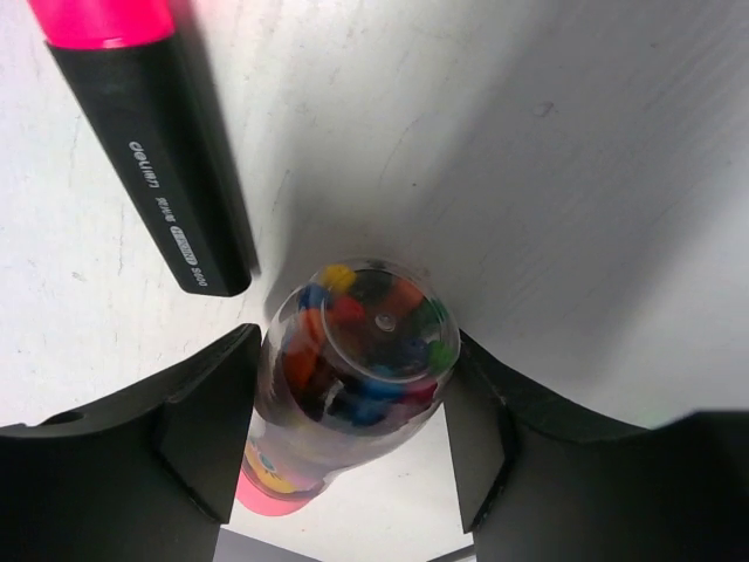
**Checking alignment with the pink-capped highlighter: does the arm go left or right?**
left

